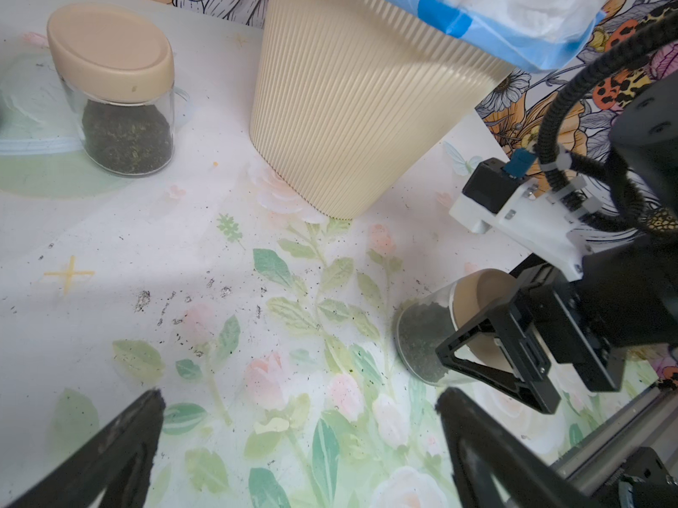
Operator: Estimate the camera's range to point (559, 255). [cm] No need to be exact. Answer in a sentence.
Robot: The z-distance from the camera to point (559, 255) is 21 cm.
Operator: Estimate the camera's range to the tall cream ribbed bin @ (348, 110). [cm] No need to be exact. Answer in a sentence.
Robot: The tall cream ribbed bin @ (348, 110) appears at a camera distance of 25 cm.
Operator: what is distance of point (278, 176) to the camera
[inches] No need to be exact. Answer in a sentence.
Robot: Measured from the camera, point (278, 176) is 14 in away.
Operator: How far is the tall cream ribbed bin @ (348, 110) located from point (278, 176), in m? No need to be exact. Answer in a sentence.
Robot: The distance of the tall cream ribbed bin @ (348, 110) from point (278, 176) is about 0.13 m.
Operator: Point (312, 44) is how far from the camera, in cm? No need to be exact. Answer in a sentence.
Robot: From the lens, point (312, 44) is about 24 cm away.
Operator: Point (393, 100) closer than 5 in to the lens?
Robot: No
